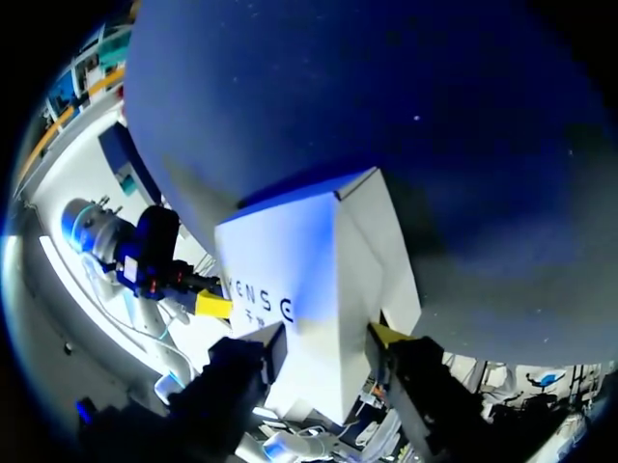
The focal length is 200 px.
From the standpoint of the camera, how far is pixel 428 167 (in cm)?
8.3

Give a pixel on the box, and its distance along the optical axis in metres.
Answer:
(291,271), 0.108 metres

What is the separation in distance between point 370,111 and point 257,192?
0.136m

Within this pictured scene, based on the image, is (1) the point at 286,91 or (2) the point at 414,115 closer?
(2) the point at 414,115

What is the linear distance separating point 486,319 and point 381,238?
0.133 metres

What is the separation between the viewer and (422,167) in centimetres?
8.5

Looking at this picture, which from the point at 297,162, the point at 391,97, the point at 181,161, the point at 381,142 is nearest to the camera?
the point at 391,97

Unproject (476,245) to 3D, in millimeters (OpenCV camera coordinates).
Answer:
(90, -1, 94)

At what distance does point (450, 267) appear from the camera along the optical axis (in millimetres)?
117

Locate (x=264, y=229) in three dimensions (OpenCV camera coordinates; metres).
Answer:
(-0.036, -0.011, 0.121)

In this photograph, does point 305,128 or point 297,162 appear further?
point 297,162

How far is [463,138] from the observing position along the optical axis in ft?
0.203

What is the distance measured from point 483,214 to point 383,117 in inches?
2.76

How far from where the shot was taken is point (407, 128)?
75 millimetres

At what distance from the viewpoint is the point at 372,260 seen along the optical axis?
99mm

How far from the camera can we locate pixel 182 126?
0.559ft

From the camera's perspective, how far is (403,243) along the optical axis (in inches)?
4.86

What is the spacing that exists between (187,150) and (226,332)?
3.343m
